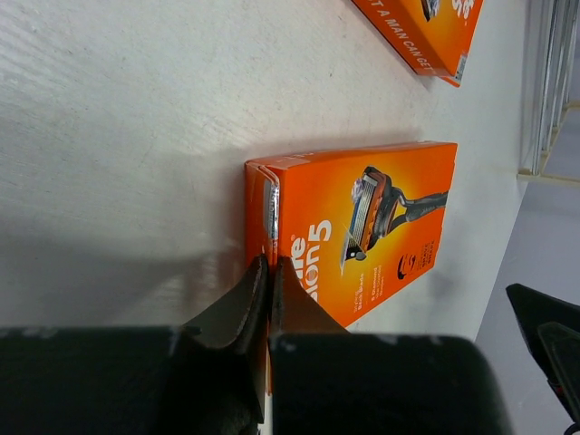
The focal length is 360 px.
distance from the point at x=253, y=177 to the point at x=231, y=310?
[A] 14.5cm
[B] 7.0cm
B
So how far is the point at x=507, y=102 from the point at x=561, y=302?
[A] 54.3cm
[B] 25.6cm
B
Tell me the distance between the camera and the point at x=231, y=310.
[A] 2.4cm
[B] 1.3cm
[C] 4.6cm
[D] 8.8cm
D
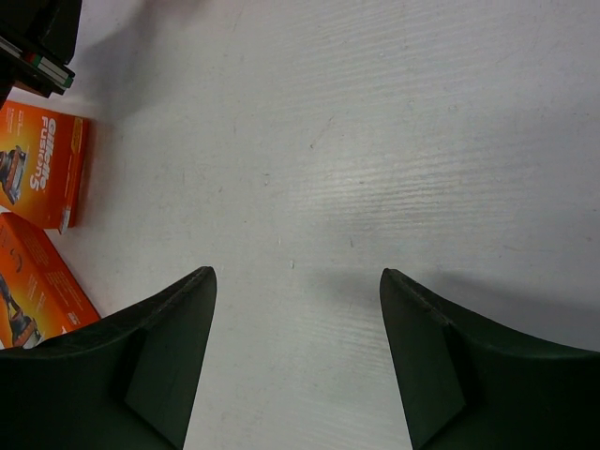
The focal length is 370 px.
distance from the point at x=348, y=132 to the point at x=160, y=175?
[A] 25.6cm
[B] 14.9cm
B
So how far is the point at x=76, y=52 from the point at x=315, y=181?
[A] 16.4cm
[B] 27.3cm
B
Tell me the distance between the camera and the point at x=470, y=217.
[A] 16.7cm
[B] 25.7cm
A
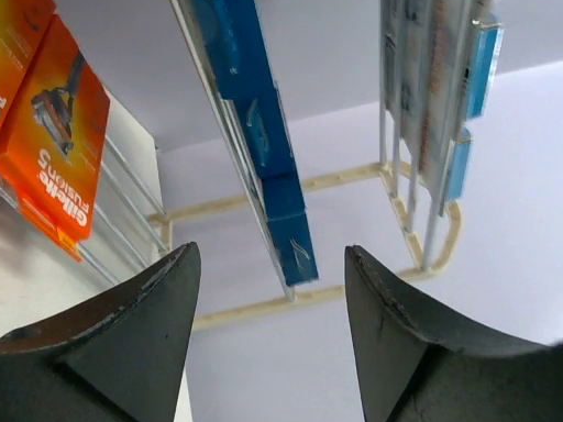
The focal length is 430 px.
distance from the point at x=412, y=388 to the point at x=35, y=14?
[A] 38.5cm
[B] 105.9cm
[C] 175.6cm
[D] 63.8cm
A
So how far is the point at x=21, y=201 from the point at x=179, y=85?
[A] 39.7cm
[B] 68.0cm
A
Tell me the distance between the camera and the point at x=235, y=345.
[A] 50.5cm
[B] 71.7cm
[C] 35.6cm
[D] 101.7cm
B
